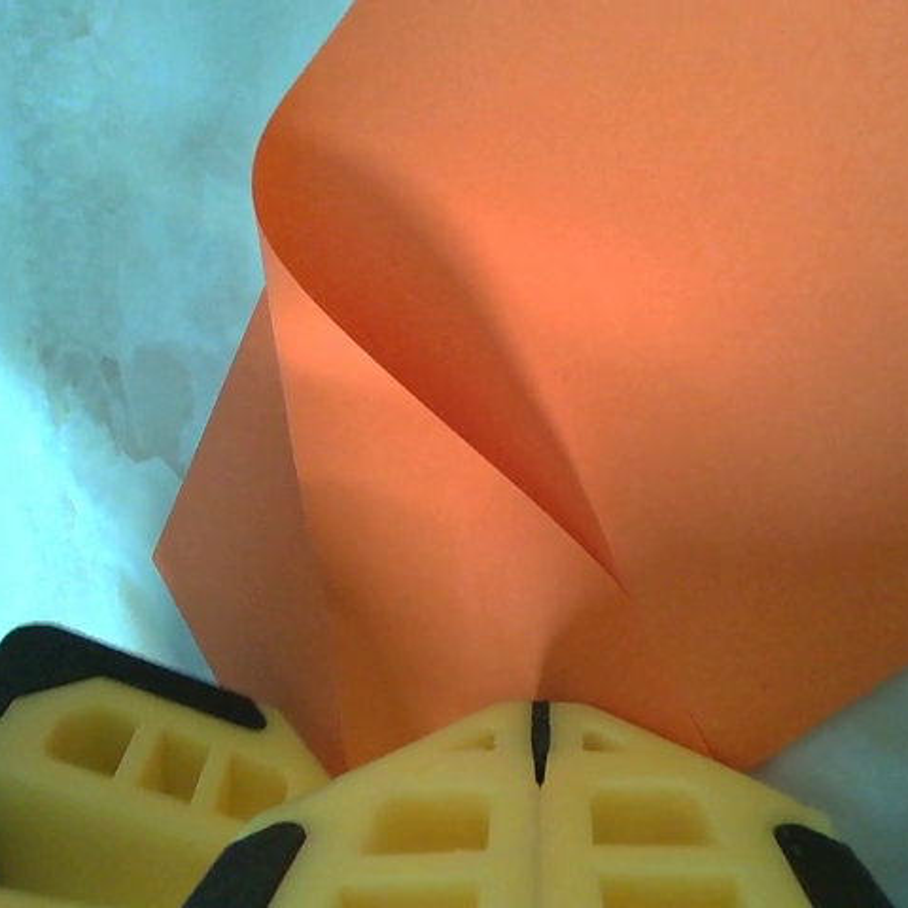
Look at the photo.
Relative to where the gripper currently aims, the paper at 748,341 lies 2 centimeters to the right and 5 centimeters up.
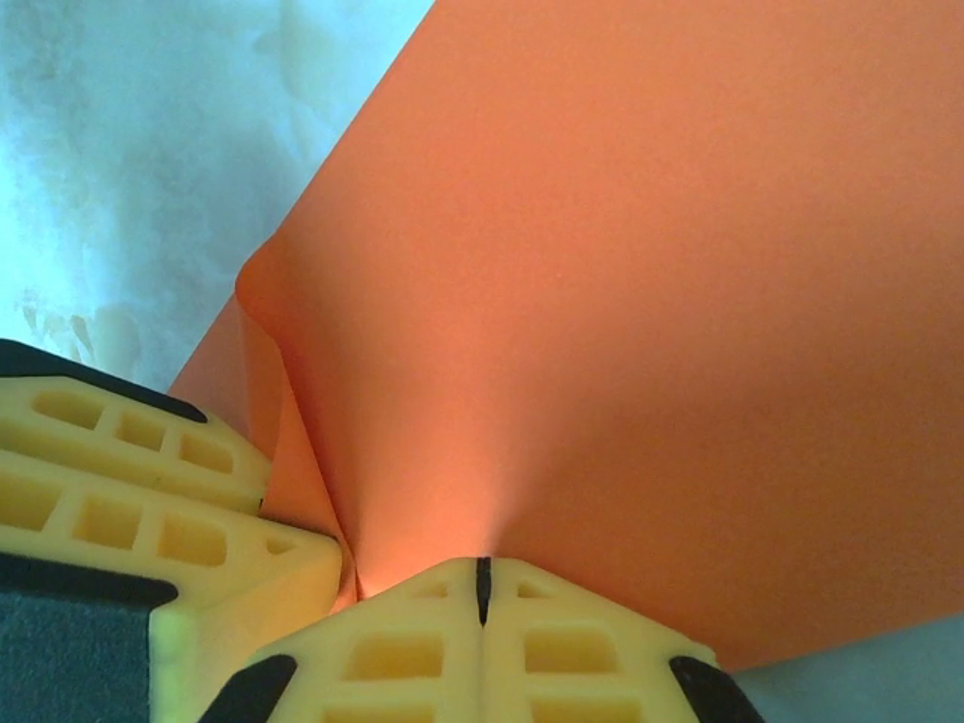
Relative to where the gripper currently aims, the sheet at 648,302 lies 2 centimeters to the right and 5 centimeters up.
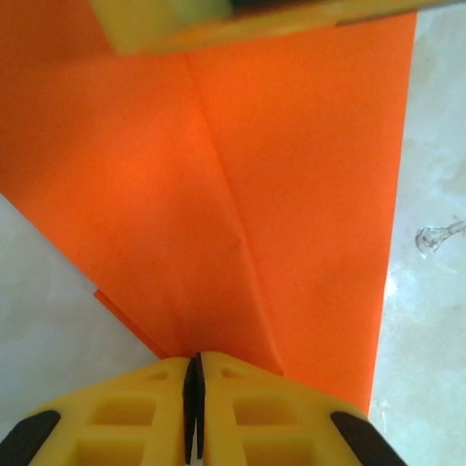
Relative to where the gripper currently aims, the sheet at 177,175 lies 0 centimeters to the left and 5 centimeters up.
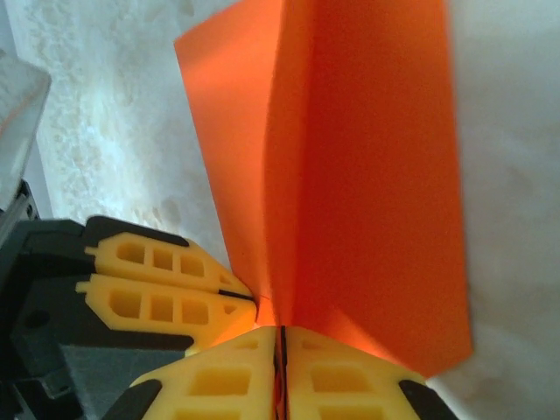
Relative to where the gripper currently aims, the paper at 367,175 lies 2 centimeters to the right and 4 centimeters up.
